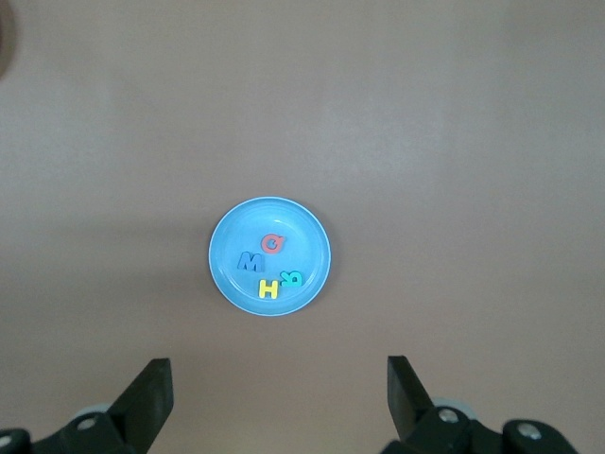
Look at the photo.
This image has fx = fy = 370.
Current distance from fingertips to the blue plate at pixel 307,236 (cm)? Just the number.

44.3

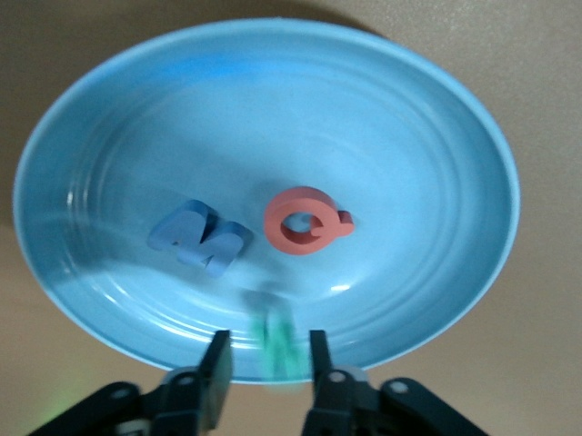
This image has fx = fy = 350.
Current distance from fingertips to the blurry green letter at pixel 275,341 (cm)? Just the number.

3.0

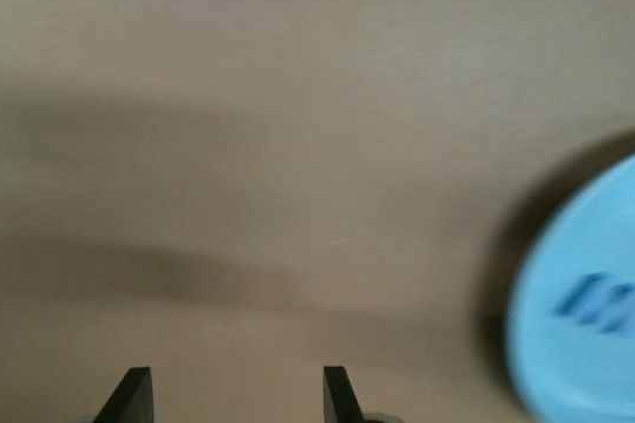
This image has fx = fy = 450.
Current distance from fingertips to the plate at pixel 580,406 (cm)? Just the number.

22.9

